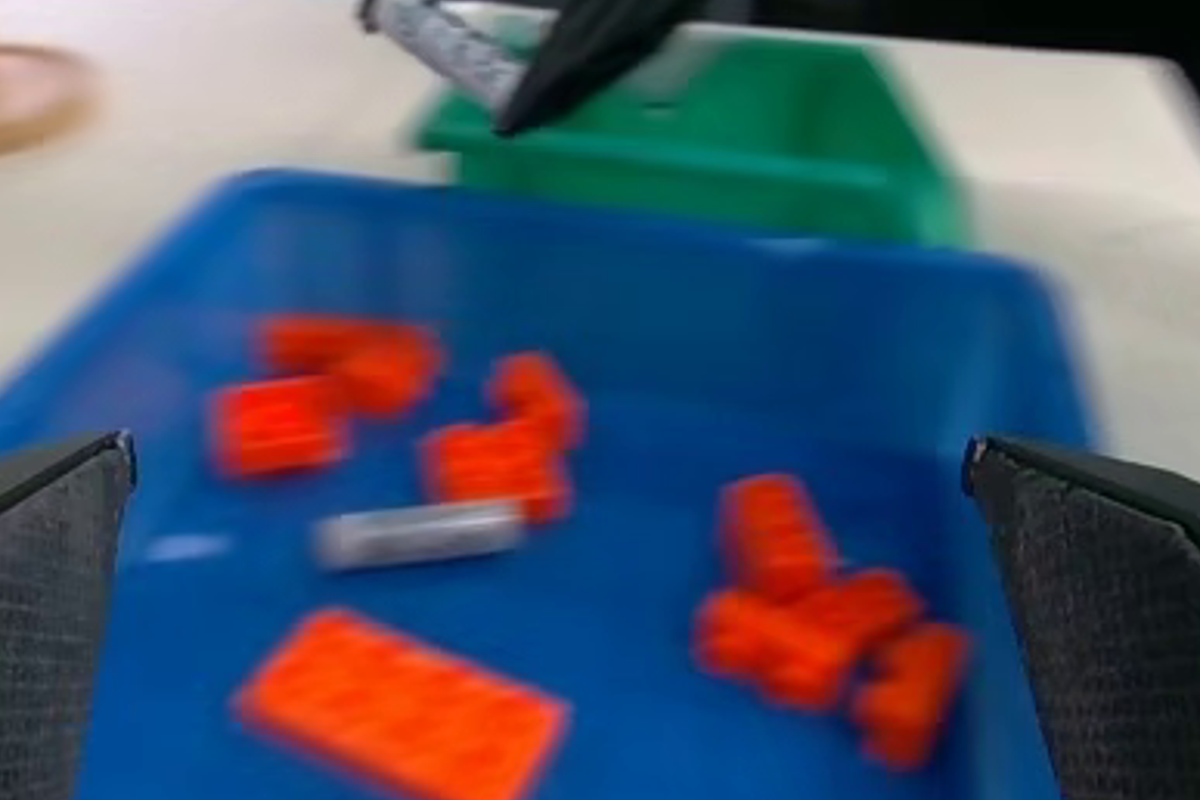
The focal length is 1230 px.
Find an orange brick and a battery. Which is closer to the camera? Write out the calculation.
Orange brick: pixel (373, 702), depth ≈ 25.5 cm
Battery: pixel (435, 531), depth ≈ 29.9 cm
Comparison: 25.5 < 29.9
Answer: orange brick
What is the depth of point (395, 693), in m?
0.258
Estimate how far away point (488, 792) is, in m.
0.238
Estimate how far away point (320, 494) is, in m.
0.330
